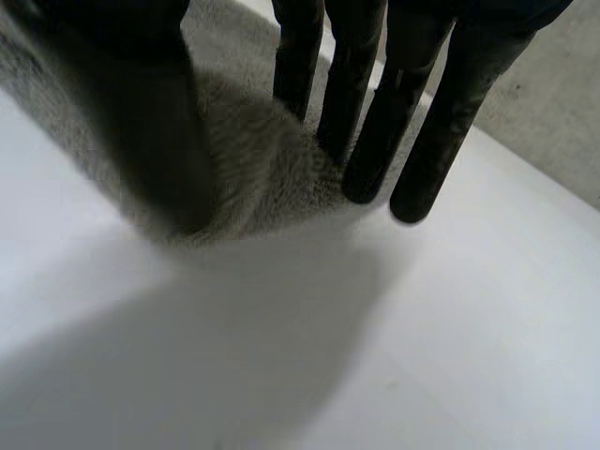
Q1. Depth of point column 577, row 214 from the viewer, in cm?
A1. Approximately 47.1cm

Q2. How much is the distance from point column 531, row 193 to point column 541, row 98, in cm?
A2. Approximately 16.9cm

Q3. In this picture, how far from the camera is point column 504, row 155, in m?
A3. Approximately 0.522m

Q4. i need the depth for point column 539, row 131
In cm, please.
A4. Approximately 53.8cm

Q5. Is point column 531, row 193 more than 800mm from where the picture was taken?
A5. No

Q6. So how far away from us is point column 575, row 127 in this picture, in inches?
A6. Approximately 20.2in

